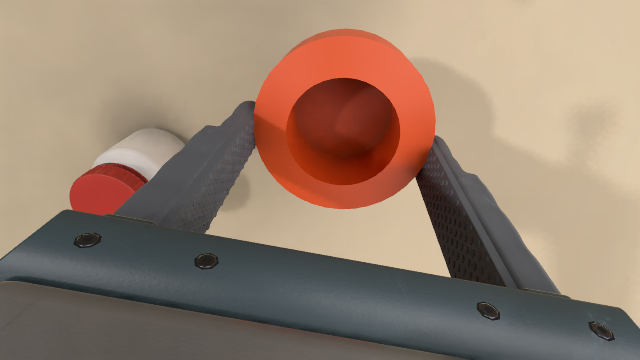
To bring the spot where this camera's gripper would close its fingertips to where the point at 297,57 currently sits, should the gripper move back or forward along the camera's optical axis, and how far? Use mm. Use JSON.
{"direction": "back", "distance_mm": 38}

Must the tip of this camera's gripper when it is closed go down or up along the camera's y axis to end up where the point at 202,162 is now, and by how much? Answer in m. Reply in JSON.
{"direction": "down", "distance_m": 0.018}

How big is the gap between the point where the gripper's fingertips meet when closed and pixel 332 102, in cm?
2.3

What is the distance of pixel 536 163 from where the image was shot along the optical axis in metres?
0.317

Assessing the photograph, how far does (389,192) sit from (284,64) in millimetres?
88

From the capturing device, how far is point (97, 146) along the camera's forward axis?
34.1 centimetres

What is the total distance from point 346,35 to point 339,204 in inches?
3.56

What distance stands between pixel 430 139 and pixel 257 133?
9.0 cm

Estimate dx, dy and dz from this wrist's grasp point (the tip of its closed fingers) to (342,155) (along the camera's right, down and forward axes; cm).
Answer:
(0.3, 0.9, 2.2)

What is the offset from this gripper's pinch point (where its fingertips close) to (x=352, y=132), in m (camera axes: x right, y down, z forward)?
(0.009, -0.005, 0.014)

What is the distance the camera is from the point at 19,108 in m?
0.328

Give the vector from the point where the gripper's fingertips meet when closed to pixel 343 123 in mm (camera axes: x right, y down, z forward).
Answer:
(3, -10, 12)

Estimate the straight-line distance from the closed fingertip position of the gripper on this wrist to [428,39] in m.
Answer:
0.132

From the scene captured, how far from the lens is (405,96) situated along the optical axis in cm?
17.2

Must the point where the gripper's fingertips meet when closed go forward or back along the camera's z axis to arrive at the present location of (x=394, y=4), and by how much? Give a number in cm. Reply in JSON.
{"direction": "forward", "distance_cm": 6.1}

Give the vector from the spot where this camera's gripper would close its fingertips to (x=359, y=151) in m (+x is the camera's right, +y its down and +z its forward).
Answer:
(0.014, 0.006, 0.020)

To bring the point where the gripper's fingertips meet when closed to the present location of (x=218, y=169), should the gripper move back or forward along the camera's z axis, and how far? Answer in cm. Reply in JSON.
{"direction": "back", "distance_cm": 7.2}

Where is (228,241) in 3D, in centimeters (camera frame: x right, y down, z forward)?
(-2.0, 1.4, 7.9)

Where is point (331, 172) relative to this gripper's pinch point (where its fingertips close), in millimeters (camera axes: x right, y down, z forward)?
(-5, 20, 2)

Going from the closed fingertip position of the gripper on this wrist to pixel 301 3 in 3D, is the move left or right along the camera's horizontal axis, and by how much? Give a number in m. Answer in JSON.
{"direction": "left", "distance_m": 0.025}
